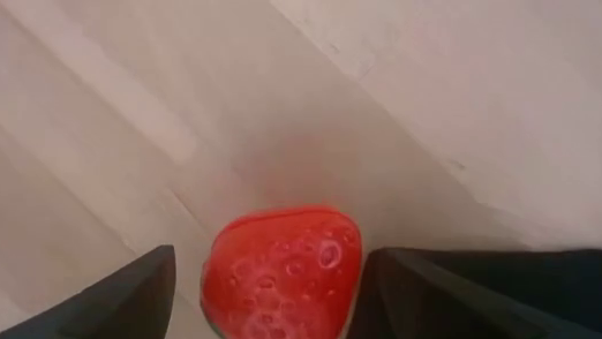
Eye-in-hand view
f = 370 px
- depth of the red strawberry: 0.10 m
